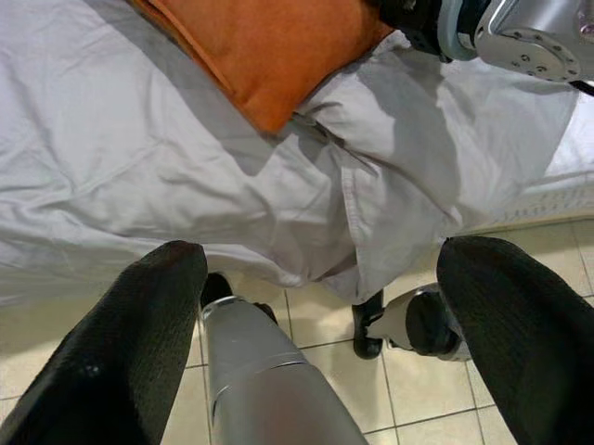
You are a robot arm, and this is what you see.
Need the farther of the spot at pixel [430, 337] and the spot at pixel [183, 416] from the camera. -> the spot at pixel [183, 416]
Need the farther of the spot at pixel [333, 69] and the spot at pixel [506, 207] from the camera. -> the spot at pixel [506, 207]
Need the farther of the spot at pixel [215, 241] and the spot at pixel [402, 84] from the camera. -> the spot at pixel [215, 241]
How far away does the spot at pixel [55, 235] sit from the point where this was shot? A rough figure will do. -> 0.35 m
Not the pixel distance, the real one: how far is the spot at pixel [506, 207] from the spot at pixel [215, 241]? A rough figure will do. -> 0.31 m
